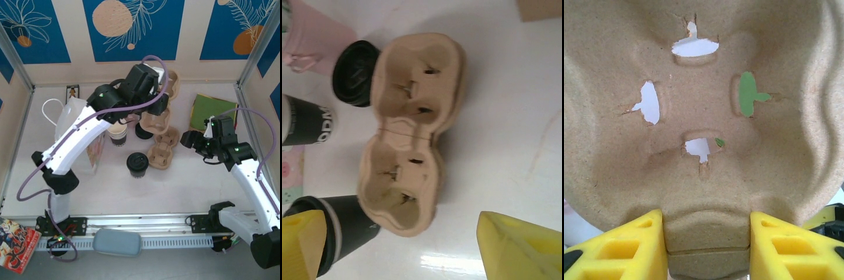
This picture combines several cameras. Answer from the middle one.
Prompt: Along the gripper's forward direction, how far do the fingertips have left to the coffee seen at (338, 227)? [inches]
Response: 4.3

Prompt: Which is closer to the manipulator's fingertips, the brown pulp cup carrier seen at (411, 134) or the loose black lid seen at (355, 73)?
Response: brown pulp cup carrier

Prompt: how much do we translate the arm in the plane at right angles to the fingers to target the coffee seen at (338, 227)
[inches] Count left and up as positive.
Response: [2.6, -4.9]

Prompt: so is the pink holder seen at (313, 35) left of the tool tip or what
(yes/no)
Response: yes

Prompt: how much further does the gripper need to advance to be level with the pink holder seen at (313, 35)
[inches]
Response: 10.8

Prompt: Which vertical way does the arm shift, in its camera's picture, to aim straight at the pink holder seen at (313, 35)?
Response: up

